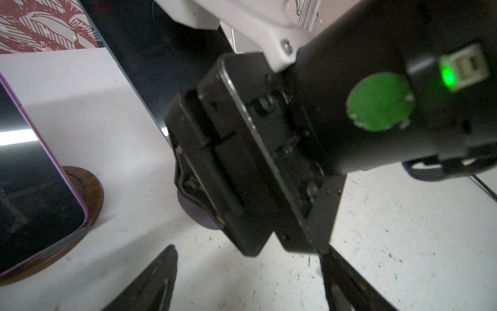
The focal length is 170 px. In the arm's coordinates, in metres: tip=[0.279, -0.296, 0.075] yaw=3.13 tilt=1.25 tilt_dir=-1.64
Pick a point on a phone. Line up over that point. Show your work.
Phone: at (44, 212)
Where the gripper would land: (247, 250)
Gap right in the picture ≈ -0.128 m
Gap up in the picture ≈ 0.023 m
Picture right, in the arm's axes = (cos(yaw), sin(yaw)) = (cos(3.13), sin(3.13)) = (-1.000, 0.012)
Picture up, in the arm's axes = (-sin(yaw), cos(yaw)) = (-0.012, -1.000)
Move = gap right × picture right + gap up × picture up = -0.128 × (-1.000, 0.012) + 0.023 × (-0.012, -1.000) = (0.128, -0.025) m
Goal = tip + move = (0.279, -0.296) + (0.128, -0.025) = (0.407, -0.321) m
Length of the move = √(0.128² + (-0.025)²) = 0.130 m
Lined up to begin with (within 0.02 m)? 0.130 ≥ 0.02, so no
